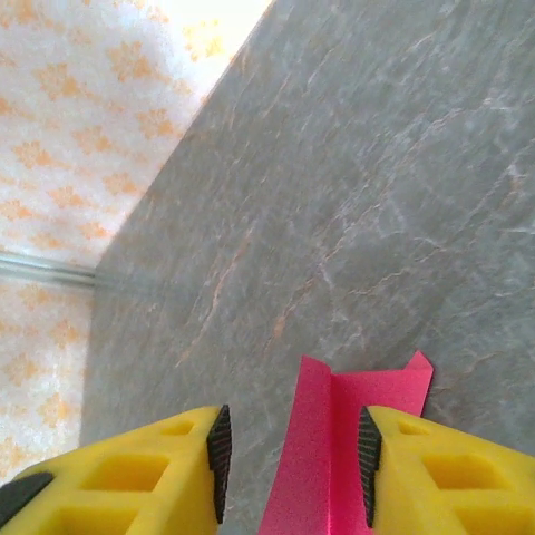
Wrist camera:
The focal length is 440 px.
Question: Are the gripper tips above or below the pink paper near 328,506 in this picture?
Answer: above

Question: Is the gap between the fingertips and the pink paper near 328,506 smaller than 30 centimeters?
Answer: yes

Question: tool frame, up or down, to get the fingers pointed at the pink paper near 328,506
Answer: down

